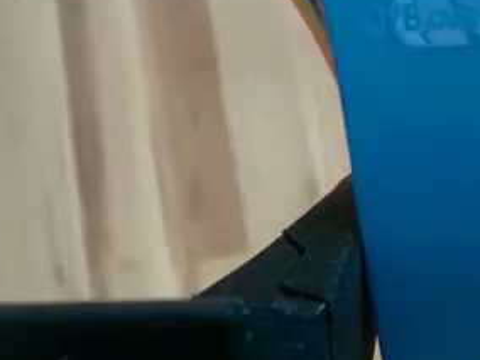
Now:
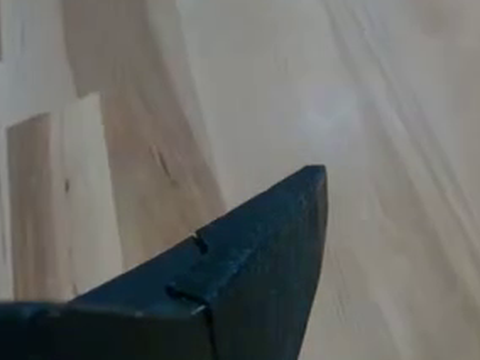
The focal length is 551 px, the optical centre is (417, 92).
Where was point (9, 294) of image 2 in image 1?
[54, 22]
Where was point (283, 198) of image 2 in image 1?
on the gripper
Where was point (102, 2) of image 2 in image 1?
out of view
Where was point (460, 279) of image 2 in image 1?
hidden
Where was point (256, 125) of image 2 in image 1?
out of view
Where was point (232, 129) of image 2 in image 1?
out of view
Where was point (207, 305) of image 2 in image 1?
on the gripper
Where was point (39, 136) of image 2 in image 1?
out of view
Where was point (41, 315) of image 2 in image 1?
on the gripper
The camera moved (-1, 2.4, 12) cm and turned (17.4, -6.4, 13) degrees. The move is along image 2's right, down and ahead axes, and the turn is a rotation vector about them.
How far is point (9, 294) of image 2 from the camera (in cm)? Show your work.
In image 1: (54, 22)
Lens distortion: too large to triangulate
Depth by eye ≈ 21.2 cm
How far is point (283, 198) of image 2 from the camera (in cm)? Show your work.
In image 1: it moves with the camera, so can't triangulate
Depth by eye ≈ 8.8 cm
